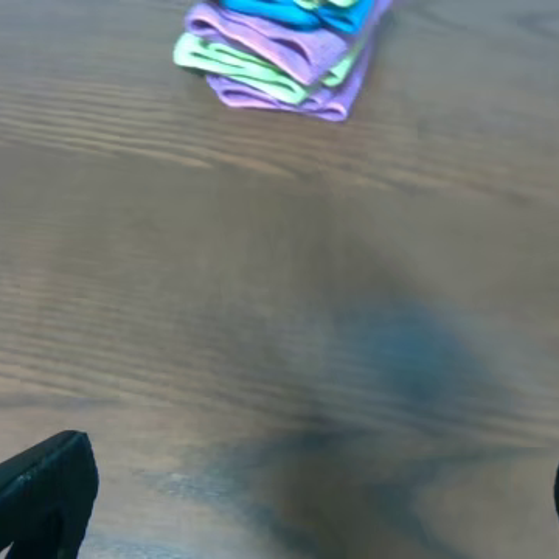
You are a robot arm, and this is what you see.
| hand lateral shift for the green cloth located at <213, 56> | Left by 8.4 cm |
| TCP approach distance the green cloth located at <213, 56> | 35.2 cm |
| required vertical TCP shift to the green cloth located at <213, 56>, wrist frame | Up by 5.7 cm |
